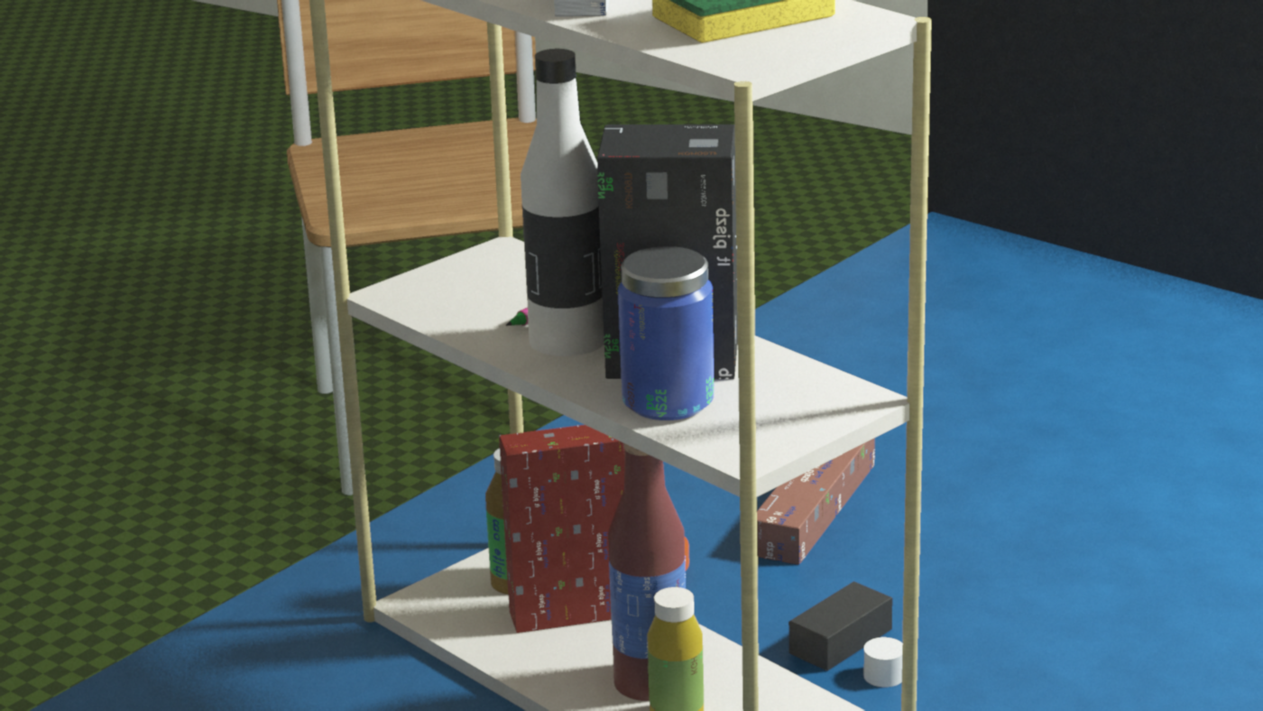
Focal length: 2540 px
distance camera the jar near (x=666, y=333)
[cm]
180

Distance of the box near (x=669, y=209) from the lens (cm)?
183

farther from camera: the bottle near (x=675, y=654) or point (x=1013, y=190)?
point (x=1013, y=190)

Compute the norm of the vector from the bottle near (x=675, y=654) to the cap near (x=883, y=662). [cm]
20

